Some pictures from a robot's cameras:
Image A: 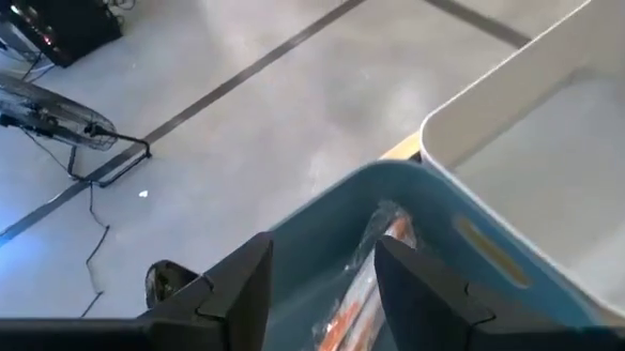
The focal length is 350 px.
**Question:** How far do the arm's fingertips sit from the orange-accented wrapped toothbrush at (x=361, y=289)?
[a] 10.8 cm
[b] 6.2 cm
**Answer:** [a]

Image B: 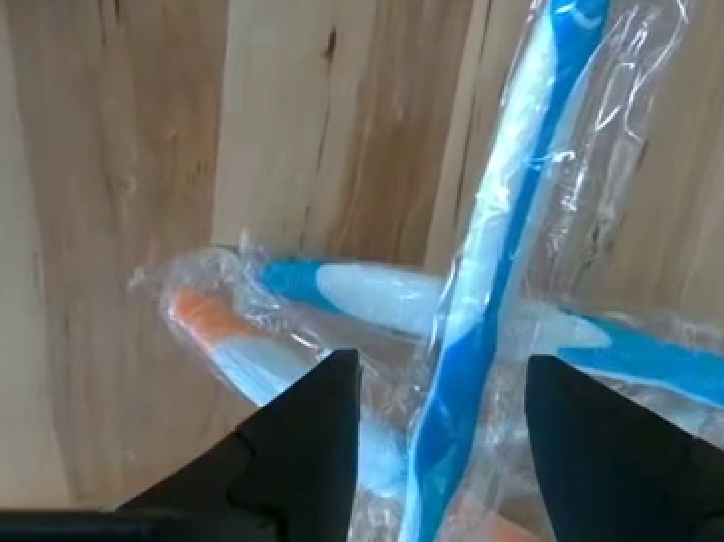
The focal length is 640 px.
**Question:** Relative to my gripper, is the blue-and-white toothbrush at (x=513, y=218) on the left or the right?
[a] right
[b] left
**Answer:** [a]

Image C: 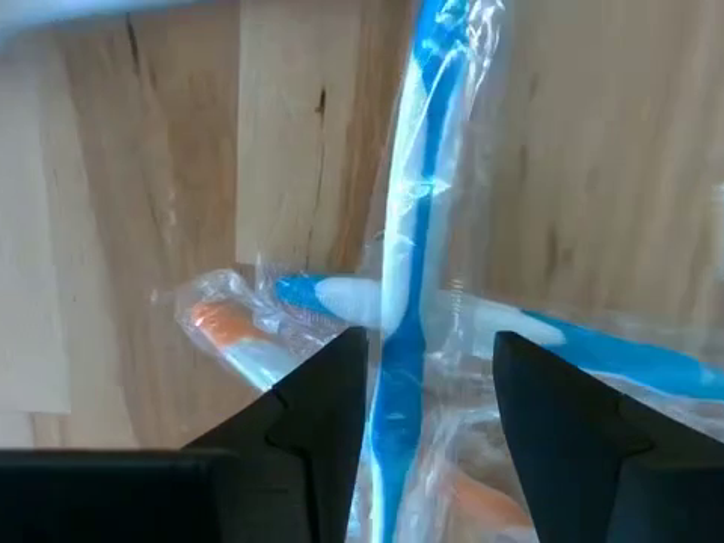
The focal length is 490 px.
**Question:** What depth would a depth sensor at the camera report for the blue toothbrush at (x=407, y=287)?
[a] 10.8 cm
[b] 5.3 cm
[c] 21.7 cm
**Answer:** [a]

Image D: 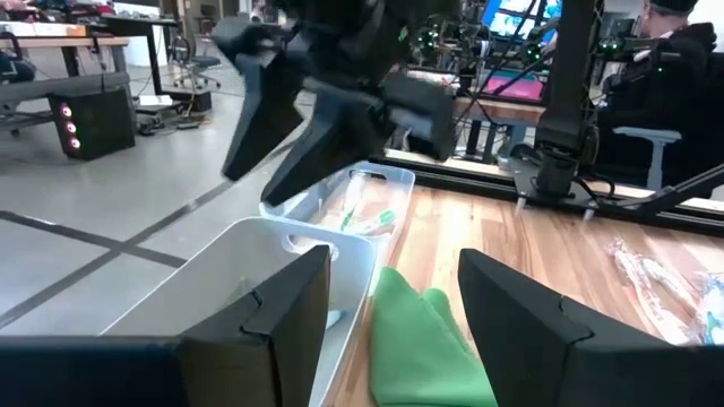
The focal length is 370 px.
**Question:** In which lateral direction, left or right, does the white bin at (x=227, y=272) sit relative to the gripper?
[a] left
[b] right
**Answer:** [a]

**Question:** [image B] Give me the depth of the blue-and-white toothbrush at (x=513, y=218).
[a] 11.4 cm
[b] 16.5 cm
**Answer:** [a]

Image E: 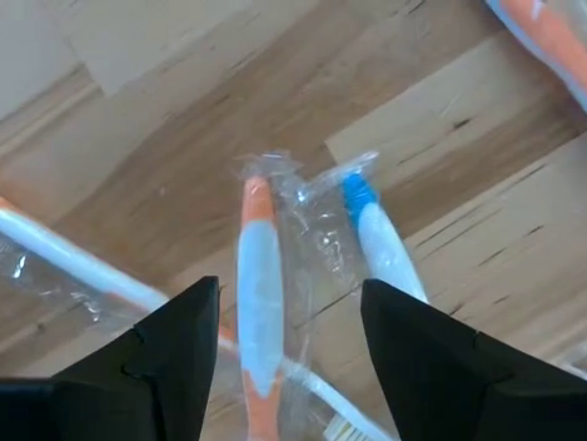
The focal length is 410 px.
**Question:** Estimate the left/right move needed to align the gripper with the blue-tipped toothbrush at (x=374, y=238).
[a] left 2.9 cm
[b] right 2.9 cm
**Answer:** [b]

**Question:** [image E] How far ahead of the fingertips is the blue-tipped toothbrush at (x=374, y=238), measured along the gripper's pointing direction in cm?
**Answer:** 2.3 cm

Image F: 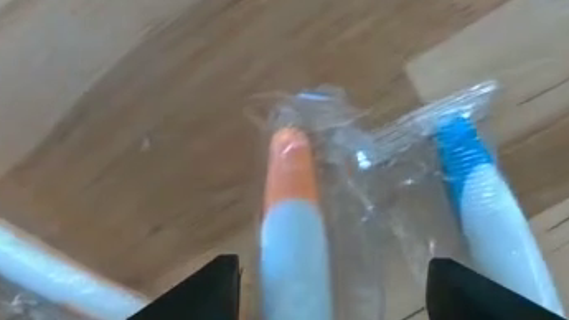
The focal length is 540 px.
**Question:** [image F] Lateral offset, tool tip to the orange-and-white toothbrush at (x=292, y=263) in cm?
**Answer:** left 0.8 cm

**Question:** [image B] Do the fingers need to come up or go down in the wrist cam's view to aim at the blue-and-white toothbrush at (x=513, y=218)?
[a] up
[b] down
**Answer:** [a]

